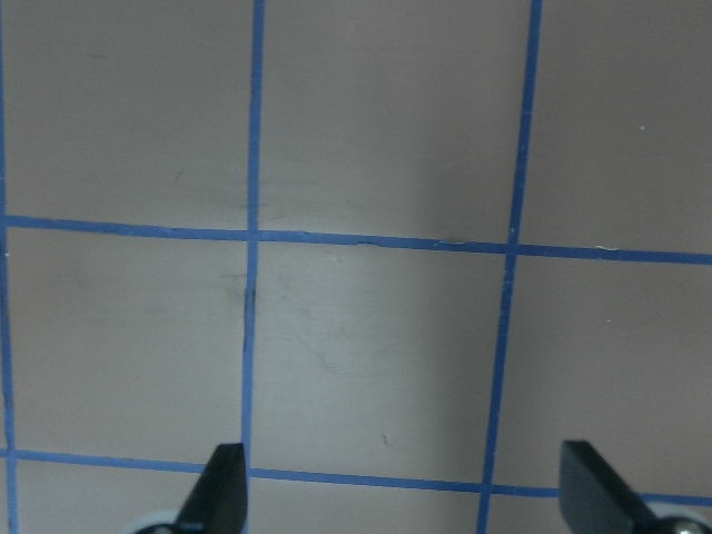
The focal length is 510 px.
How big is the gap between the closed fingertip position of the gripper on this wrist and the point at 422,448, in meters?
0.37

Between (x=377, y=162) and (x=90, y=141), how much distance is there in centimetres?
26.5

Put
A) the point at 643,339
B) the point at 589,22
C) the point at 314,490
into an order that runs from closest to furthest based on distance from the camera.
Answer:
the point at 589,22
the point at 643,339
the point at 314,490

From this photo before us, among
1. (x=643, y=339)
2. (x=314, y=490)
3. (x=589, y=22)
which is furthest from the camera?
(x=314, y=490)

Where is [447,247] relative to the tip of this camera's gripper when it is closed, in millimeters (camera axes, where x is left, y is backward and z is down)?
(-68, -315, -76)

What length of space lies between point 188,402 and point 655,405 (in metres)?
0.45

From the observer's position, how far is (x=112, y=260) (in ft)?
1.60

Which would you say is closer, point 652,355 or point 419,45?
point 419,45

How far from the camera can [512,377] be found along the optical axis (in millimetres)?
492

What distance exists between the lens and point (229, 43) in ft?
1.50

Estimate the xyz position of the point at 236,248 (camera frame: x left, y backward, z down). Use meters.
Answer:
(0.117, -0.483, -0.016)

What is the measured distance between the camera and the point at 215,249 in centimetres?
48.3

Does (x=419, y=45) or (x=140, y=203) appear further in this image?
(x=140, y=203)

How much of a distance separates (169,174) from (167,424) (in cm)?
24.5

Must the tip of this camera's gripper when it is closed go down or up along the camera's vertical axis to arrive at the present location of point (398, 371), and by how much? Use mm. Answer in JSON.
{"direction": "down", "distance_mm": 42}

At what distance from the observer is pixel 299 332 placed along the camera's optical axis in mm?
493

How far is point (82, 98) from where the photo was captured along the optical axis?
1.533 ft

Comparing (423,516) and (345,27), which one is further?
(423,516)

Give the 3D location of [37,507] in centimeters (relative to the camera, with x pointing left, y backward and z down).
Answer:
(33.5, -53.0, 25.1)

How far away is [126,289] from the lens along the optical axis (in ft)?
1.61

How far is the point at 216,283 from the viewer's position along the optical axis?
1.601 ft

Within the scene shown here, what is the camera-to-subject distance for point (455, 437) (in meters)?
0.50

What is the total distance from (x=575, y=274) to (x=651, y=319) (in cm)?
8.4

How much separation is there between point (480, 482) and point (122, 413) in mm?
361

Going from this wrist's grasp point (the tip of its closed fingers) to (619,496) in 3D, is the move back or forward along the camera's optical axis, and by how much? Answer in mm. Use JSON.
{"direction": "back", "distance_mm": 46}

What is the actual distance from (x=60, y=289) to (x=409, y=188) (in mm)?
348

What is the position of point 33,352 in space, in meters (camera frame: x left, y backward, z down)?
(0.322, -0.505, 0.085)
